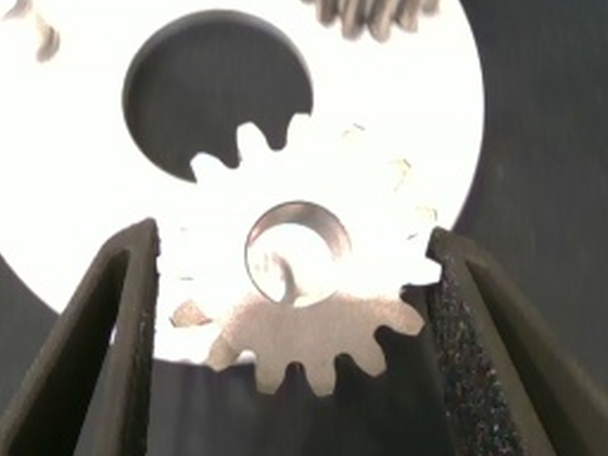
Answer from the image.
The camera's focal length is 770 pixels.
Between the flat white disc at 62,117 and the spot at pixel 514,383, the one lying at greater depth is the flat white disc at 62,117.
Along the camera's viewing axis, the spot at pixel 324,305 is 11.1 cm out.
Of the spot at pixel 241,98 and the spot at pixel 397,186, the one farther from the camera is the spot at pixel 241,98.
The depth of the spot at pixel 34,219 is 19.3 cm.
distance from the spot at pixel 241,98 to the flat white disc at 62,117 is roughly 4.8 cm
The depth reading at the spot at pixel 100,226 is 19.5 cm.
